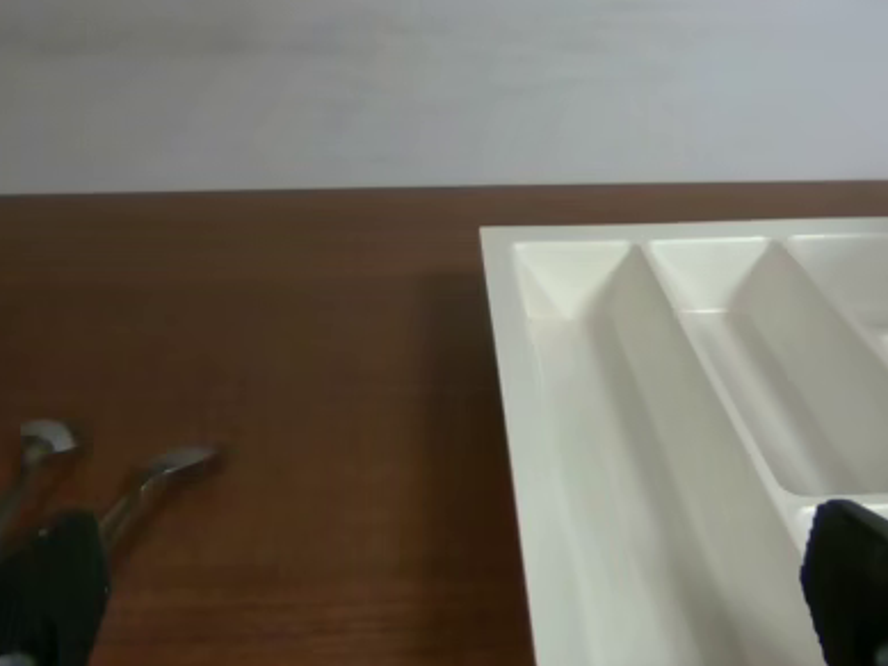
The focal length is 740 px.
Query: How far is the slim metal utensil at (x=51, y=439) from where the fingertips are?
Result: I estimate 32.7 centimetres.
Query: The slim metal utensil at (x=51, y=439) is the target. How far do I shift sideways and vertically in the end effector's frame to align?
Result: Shift 19.7 centimetres to the left and 15.1 centimetres down.
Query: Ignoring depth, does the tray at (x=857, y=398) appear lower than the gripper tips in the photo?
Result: No.
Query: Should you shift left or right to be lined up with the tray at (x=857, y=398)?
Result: Right, that's it.
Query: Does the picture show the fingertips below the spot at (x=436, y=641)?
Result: No.
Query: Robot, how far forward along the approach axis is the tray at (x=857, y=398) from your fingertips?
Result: About 21.5 centimetres.
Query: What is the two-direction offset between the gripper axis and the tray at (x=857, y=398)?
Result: The in-plane displacement from the gripper axis to the tray at (x=857, y=398) amounts to 18.5 centimetres to the right and 12.8 centimetres down.
